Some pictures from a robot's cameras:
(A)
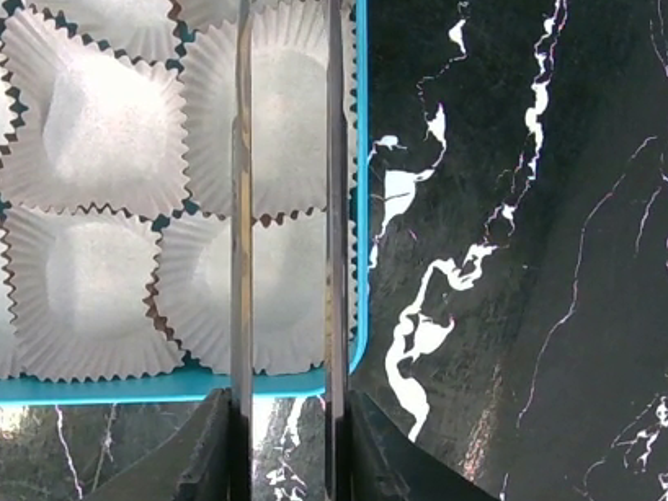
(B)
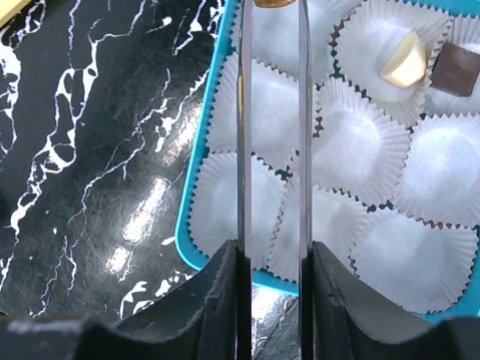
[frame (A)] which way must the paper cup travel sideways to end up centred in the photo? Right.
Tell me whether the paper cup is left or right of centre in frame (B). Right.
